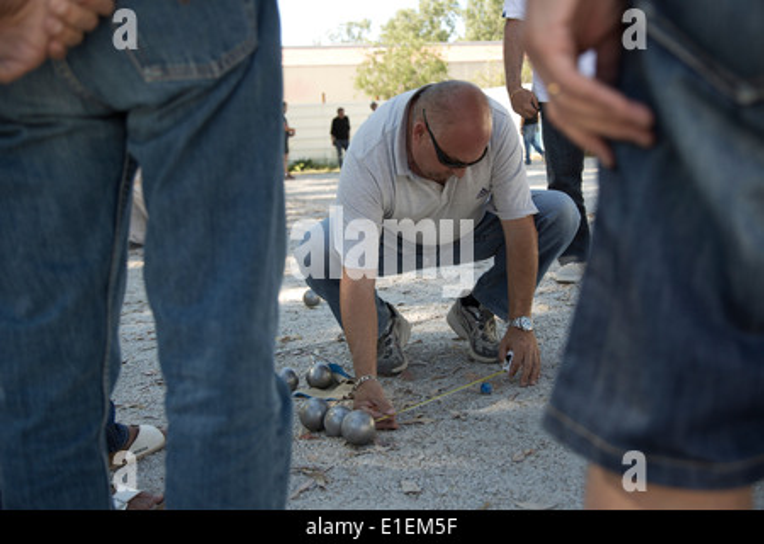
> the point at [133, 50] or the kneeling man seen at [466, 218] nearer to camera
point at [133, 50]
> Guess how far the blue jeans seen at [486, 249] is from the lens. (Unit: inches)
105.4
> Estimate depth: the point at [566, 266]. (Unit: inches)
129.2
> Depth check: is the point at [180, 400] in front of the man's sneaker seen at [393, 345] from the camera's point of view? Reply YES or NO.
YES
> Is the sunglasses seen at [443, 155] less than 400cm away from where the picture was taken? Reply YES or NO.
YES
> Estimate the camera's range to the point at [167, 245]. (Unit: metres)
1.481
